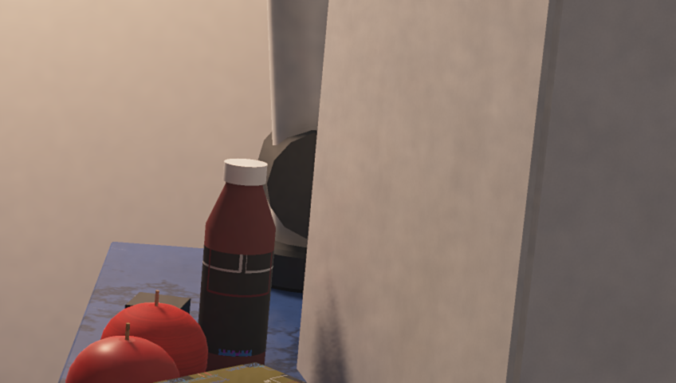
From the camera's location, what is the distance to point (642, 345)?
0.77m

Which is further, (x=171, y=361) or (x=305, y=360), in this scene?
(x=305, y=360)

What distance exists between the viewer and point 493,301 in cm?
78.3

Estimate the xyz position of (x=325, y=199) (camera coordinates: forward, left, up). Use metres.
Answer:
(1.093, 0.008, -0.005)

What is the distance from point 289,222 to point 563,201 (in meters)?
0.63

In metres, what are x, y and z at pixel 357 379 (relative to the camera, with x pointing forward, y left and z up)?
(1.004, -0.012, -0.117)

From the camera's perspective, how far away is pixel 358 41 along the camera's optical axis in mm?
1029

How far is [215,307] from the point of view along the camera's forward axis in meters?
1.11

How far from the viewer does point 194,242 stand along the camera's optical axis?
3340 millimetres

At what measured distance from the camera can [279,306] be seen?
1.32 m

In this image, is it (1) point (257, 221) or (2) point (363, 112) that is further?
(1) point (257, 221)

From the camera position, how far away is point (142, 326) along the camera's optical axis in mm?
1018

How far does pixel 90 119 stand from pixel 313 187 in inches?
87.10

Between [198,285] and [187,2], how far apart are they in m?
1.95

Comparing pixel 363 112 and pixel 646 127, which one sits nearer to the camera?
pixel 646 127

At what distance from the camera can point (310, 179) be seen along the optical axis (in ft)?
4.43

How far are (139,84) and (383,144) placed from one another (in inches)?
92.53
